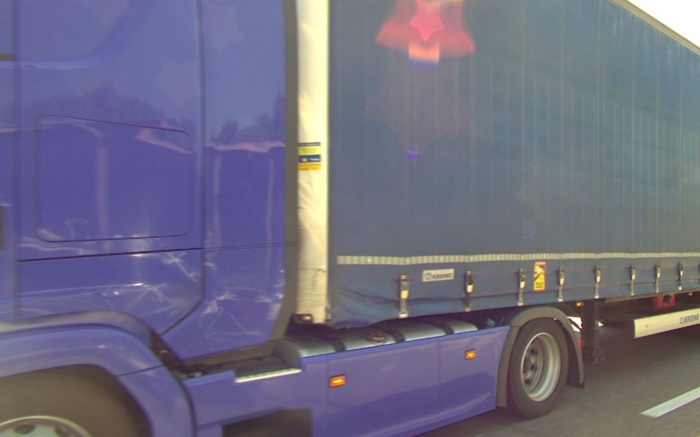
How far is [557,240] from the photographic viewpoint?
14.8ft

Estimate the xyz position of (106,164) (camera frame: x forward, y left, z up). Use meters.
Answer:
(2.56, 1.11, 0.24)

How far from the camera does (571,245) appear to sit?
4.67 meters

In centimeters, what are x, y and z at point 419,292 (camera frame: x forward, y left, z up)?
(358, -48, -49)

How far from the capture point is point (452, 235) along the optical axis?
12.3 feet

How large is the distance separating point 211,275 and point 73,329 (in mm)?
646

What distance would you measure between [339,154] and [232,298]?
1064mm

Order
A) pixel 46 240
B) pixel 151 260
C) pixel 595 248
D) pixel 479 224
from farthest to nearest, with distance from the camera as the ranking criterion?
pixel 595 248
pixel 479 224
pixel 151 260
pixel 46 240

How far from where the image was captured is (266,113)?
302 centimetres

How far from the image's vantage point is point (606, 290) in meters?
5.02

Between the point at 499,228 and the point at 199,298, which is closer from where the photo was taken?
the point at 199,298

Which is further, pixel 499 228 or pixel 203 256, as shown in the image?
pixel 499 228

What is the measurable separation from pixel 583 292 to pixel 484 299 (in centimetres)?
142

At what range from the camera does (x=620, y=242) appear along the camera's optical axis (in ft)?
17.1

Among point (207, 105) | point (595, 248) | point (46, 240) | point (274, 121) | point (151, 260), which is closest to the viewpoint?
point (46, 240)

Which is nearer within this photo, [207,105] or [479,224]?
[207,105]

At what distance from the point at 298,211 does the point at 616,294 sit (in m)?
3.82

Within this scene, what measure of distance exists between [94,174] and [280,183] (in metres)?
0.94

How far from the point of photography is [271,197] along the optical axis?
304 centimetres

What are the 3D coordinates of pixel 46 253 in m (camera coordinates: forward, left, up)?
(2.43, 1.31, -0.15)

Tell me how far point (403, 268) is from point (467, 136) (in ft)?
3.67

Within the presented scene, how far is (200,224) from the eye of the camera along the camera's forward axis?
2.79 m

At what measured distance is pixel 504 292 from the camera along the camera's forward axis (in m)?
4.12
